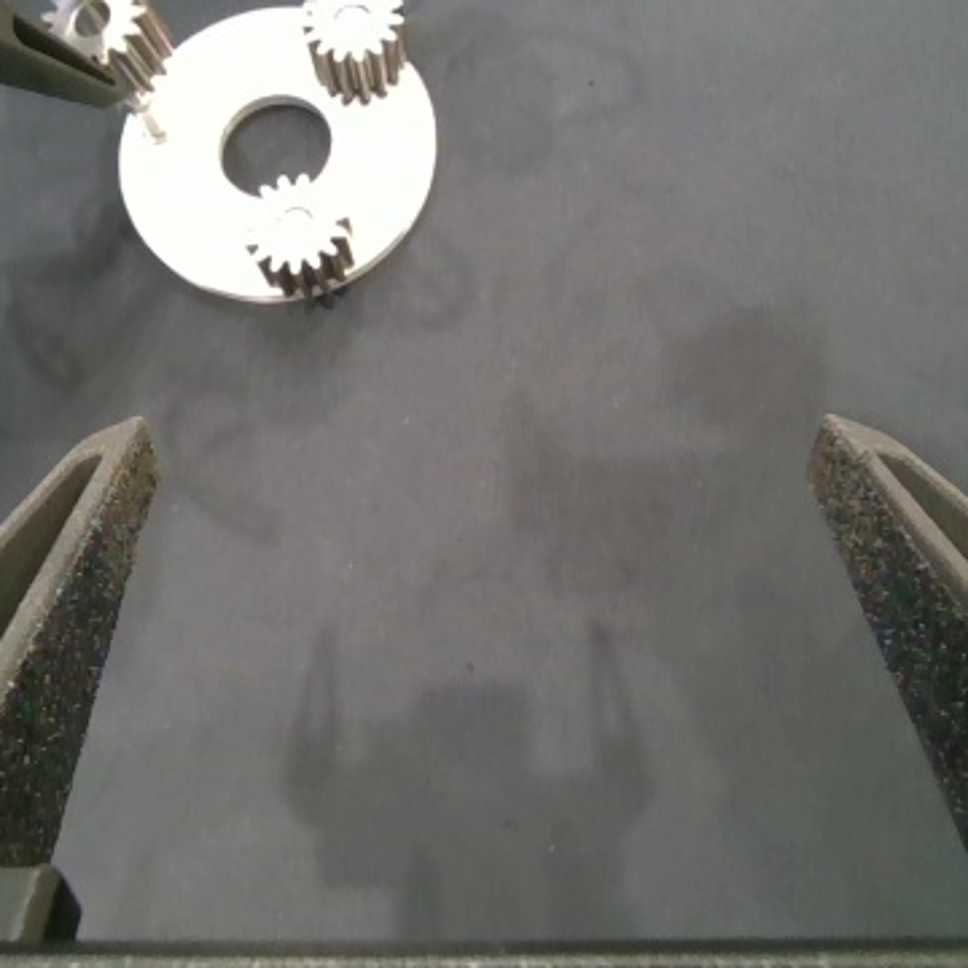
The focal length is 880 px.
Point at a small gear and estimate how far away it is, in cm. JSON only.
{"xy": [369, 68], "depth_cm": 35.3}
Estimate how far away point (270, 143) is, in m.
0.378
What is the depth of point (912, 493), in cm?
10.5
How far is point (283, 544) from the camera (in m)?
0.343
